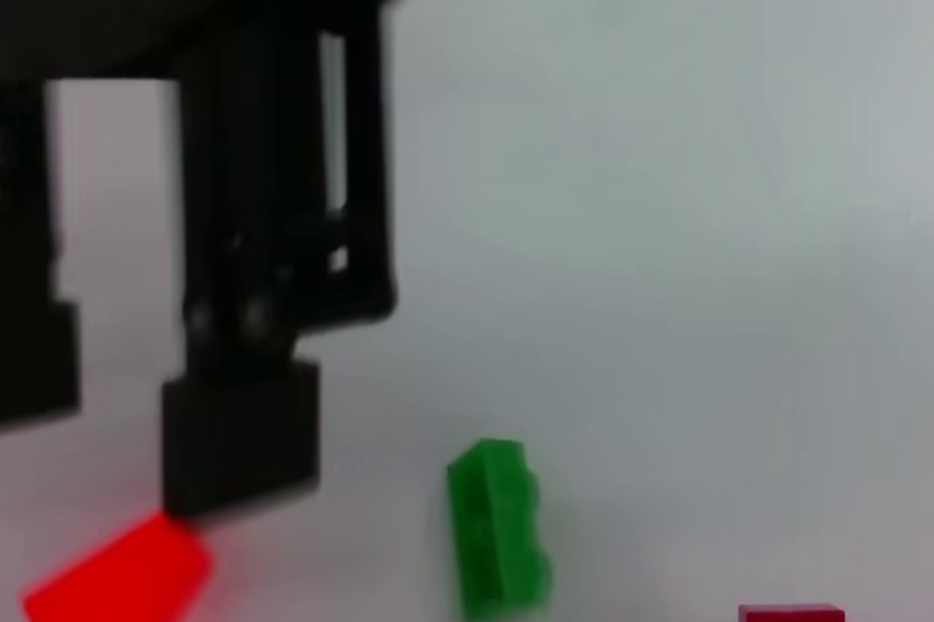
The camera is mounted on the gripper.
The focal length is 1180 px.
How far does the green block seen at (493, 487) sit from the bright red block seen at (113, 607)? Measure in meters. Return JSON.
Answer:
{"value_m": 0.07}
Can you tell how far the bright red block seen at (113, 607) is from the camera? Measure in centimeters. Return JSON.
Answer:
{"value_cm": 22}
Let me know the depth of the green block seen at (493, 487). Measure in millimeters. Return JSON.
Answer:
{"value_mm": 224}
